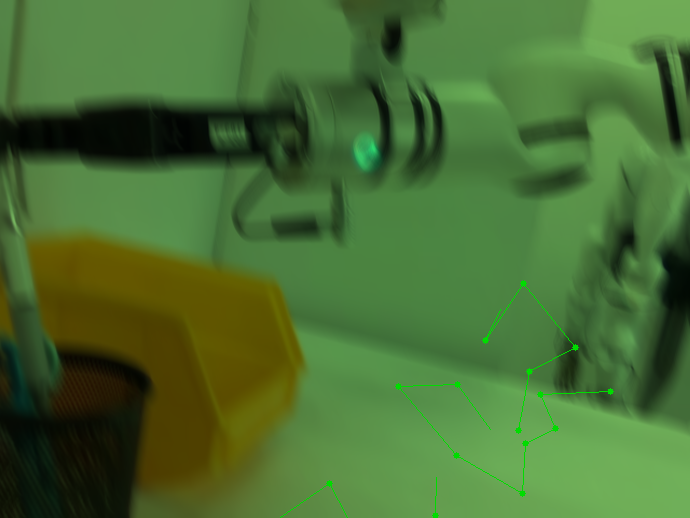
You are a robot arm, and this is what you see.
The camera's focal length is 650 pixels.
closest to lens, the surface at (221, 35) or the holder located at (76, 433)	the holder located at (76, 433)
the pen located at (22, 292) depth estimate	0.309 m
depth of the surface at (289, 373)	0.489 m
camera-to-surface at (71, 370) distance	0.346 m
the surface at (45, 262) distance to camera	0.515 m
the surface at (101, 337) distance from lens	0.403 m
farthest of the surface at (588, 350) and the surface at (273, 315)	the surface at (588, 350)
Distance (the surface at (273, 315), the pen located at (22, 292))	0.218 m
